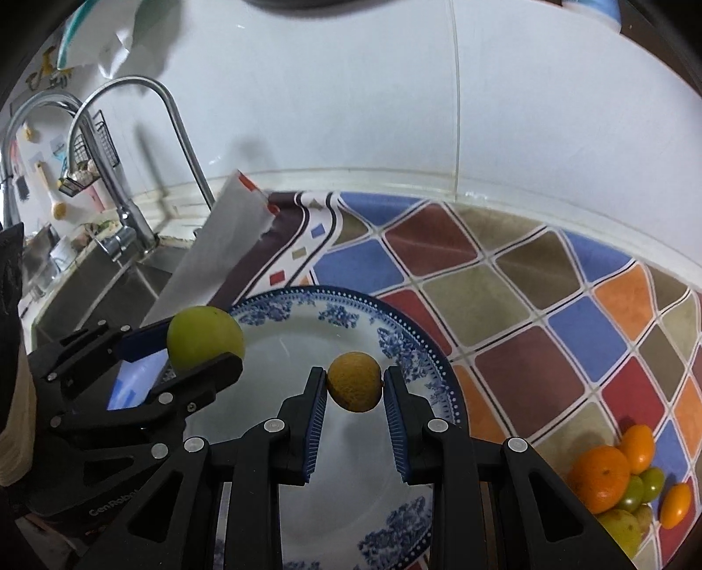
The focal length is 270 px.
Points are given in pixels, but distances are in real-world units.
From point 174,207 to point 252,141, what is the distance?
0.256 m

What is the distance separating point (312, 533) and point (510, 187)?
299mm

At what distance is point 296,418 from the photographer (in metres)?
0.081

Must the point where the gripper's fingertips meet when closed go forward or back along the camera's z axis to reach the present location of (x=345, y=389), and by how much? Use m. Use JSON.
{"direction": "back", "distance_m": 0.020}

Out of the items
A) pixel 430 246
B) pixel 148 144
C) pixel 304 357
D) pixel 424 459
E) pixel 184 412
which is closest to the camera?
pixel 424 459

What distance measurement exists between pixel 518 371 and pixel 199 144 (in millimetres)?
449

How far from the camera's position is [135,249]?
0.378m

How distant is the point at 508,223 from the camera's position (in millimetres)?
201

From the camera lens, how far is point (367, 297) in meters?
0.198

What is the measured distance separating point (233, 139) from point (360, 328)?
0.930 ft

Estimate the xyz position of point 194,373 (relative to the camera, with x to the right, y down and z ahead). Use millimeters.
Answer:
(-74, 33, 106)

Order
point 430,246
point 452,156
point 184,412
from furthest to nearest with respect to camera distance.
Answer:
1. point 430,246
2. point 452,156
3. point 184,412

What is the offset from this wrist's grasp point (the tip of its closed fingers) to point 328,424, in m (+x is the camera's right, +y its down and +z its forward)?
(-0.017, 0.037, 0.021)

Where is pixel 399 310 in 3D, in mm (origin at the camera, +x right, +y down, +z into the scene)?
(34, 6, 205)

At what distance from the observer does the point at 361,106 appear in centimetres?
19.9

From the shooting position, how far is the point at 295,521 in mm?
111

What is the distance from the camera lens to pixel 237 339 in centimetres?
13.8

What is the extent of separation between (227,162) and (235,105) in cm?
8.8

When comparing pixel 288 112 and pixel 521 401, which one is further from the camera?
pixel 288 112

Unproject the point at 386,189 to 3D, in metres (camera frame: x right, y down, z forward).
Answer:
(0.030, -0.109, 0.244)

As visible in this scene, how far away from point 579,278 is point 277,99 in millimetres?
345

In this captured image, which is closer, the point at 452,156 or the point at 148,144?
the point at 452,156

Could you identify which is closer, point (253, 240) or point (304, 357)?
point (304, 357)

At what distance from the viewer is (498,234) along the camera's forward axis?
0.210 meters

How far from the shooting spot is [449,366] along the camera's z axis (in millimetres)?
153

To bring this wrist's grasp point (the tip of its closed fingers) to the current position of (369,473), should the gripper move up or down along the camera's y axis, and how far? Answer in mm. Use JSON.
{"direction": "down", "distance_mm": 57}

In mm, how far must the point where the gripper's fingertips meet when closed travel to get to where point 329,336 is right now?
65
